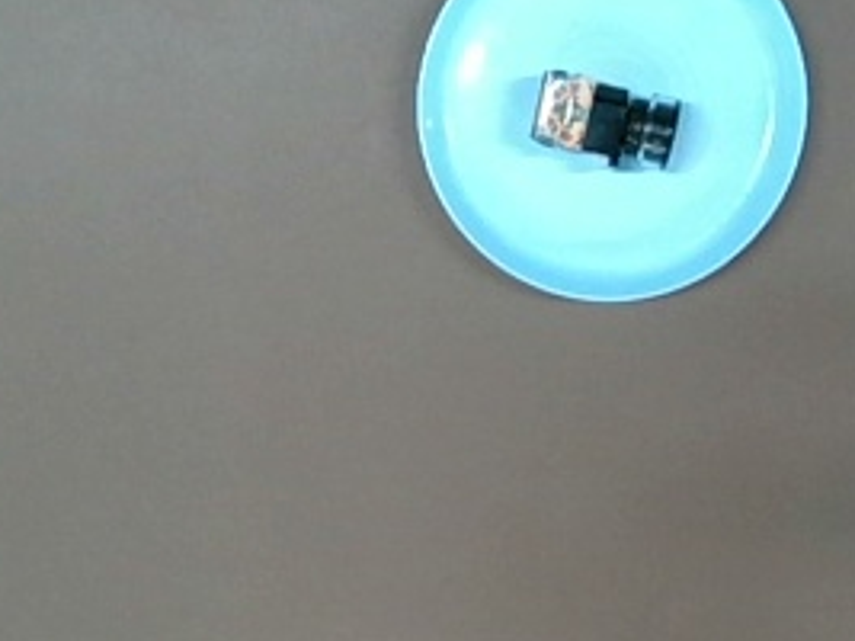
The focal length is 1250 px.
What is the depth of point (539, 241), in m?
0.62
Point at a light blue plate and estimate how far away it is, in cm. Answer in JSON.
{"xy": [638, 1], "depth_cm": 59.3}
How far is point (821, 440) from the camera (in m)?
0.64
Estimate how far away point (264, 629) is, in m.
0.67
